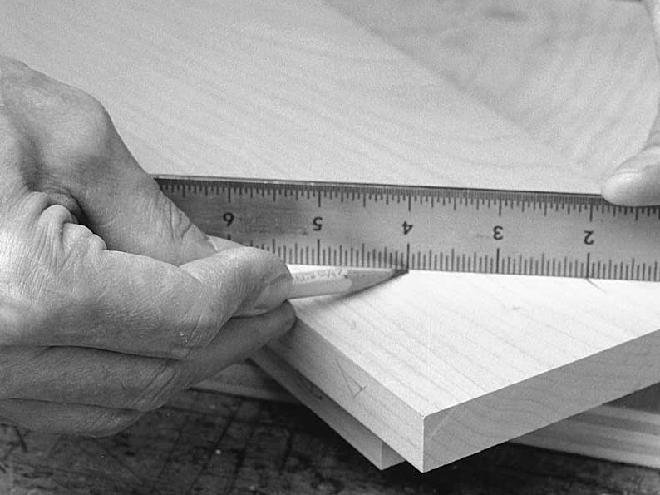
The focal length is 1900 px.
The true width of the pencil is 7 mm.
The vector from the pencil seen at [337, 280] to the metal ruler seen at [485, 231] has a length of 46 mm.
